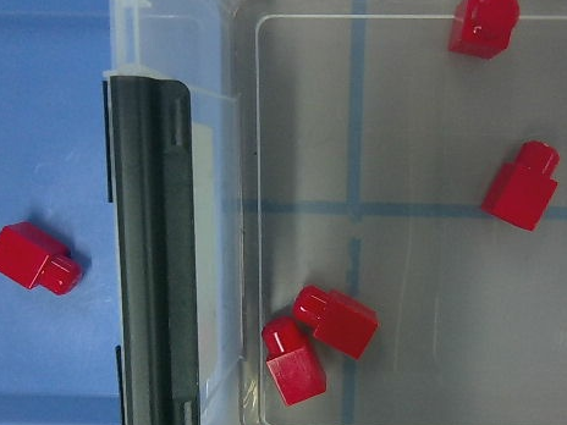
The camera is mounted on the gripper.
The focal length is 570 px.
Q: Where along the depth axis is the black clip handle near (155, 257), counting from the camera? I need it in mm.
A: It's about 251 mm away.
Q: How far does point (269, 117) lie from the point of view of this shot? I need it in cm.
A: That's 40.8 cm.
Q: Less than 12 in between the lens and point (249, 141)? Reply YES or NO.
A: NO
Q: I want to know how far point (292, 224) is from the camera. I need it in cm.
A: Close to 41.4 cm.
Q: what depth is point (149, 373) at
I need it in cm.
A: Roughly 25.5 cm from the viewpoint.
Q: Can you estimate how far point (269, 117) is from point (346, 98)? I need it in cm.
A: approx 5.6 cm
